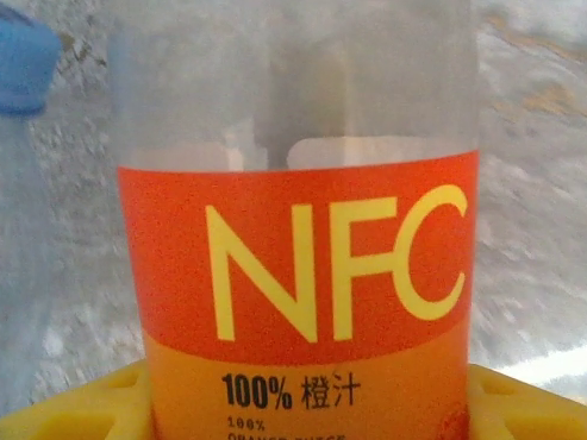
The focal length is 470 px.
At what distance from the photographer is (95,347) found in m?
0.138

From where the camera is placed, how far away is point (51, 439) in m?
0.071

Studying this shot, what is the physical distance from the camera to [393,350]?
63mm

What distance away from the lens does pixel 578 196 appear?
0.110 m

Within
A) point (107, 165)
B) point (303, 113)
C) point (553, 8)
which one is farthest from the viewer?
point (107, 165)

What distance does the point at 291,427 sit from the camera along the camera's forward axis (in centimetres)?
6.3

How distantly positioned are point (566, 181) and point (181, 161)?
9.2cm

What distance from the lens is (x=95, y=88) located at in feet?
0.389

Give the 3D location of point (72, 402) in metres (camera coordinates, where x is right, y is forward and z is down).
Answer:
(-0.035, 0.074, 0.029)

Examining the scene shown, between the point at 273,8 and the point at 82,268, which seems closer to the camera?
the point at 273,8

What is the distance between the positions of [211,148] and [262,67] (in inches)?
0.50

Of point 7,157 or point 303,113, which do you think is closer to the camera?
point 303,113

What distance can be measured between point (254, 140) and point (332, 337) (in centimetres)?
2.8

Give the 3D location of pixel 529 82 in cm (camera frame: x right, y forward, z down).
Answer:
(5.4, 10.5, -3.1)

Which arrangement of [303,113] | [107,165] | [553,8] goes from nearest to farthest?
[303,113]
[553,8]
[107,165]

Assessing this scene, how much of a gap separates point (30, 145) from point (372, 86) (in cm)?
10.2

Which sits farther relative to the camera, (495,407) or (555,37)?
(555,37)

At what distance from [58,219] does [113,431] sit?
0.259ft

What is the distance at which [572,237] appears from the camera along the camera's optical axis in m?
0.112

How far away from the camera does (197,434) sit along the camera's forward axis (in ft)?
0.224

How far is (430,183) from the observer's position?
0.062 meters

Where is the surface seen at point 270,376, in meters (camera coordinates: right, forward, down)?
(-0.003, 0.063, 0.021)
